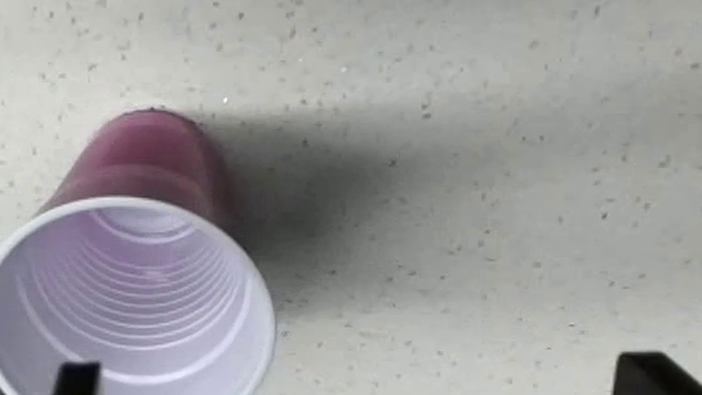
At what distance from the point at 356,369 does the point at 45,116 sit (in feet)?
0.596

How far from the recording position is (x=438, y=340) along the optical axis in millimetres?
436

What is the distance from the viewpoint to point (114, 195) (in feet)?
0.910

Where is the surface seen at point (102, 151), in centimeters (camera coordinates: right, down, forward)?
(-9.0, -1.7, 33.7)

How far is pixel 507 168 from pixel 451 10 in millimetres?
70

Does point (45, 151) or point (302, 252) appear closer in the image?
point (45, 151)

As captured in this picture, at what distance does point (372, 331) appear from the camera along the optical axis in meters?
0.430

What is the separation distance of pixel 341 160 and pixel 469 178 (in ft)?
0.172

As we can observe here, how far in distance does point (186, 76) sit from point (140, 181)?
0.083 meters

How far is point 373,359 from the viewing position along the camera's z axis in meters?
0.437

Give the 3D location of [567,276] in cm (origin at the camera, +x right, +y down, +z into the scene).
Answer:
(9.1, 3.5, 42.7)

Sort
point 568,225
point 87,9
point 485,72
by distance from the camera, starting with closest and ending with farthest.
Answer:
1. point 87,9
2. point 485,72
3. point 568,225

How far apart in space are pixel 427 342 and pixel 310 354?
5.3 centimetres

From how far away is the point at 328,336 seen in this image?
428 mm

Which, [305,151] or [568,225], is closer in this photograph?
[305,151]

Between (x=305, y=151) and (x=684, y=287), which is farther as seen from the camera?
(x=684, y=287)

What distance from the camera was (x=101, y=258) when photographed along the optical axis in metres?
0.360

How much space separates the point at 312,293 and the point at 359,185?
55 millimetres

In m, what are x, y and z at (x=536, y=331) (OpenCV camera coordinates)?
(0.081, 0.060, 0.439)

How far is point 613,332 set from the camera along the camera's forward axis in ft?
1.454

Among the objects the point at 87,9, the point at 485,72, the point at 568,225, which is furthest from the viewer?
the point at 568,225

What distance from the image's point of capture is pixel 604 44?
15.09 inches

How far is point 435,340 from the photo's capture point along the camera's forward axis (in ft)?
1.430
